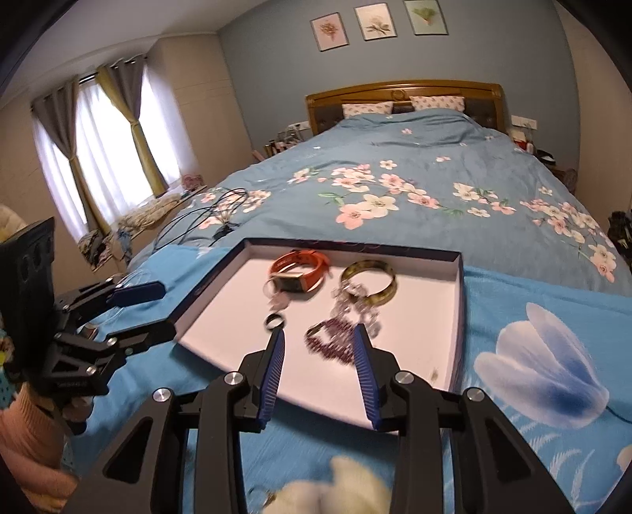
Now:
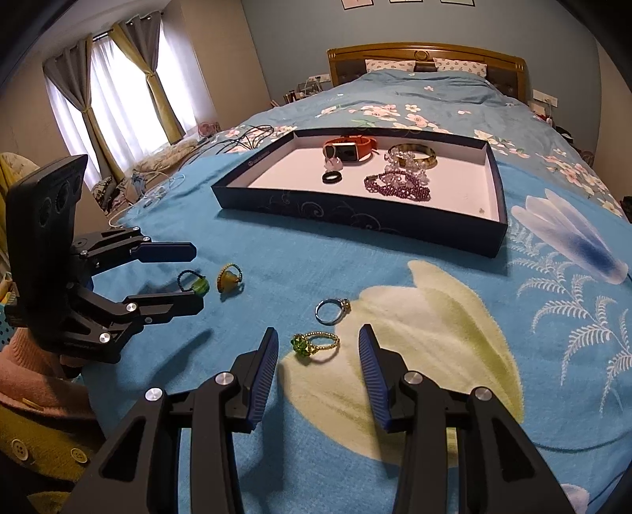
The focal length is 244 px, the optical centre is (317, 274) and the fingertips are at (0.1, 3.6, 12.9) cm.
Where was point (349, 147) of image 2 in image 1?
[295, 280]
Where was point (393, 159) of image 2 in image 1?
[343, 297]
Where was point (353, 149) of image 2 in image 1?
[300, 282]
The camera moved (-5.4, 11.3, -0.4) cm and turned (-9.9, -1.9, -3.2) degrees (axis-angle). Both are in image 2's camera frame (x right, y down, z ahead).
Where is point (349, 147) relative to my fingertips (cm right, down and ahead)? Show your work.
In image 1: (295, 280)
Lens distortion: too large to triangulate
Estimated depth ≈ 26.7 cm
Right of the camera ≈ 3.9 cm
Down from the camera ≈ -15.4 cm
Offset = (right, down, depth) - fingertips = (3.9, -15.4, 26.7) - (0.1, 3.6, 12.9) = (3.8, -19.0, 13.8) cm
Would the fingertips close on that exact spot? no
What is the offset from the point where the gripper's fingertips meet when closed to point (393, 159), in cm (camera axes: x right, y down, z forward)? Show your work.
In image 1: (343, 297)
Lens distortion: too large to triangulate
Estimated depth ≈ 25.5 cm
Right of the camera ≈ 9.0 cm
Down from the camera ≈ -13.5 cm
Offset = (right, down, depth) - fingertips = (9.0, -13.5, 25.5) - (0.1, 3.6, 12.9) = (8.9, -17.1, 12.6) cm
Would the fingertips close on that exact spot? no
